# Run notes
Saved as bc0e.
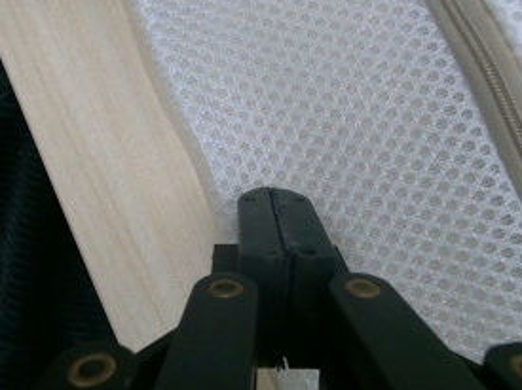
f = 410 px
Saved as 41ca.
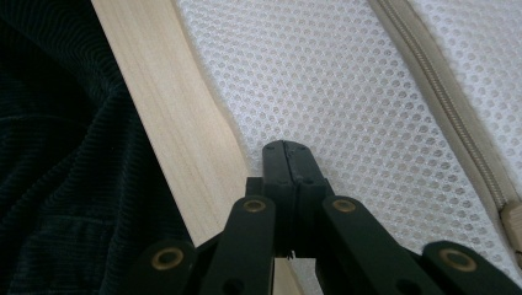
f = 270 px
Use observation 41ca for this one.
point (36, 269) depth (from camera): 5.4 in
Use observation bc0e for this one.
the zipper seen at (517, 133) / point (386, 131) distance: 1.3 in
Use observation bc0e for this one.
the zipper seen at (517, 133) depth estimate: 4.3 in
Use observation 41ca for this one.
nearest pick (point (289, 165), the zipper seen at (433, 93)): Point (289, 165)
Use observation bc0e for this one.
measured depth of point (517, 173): 4.3 in
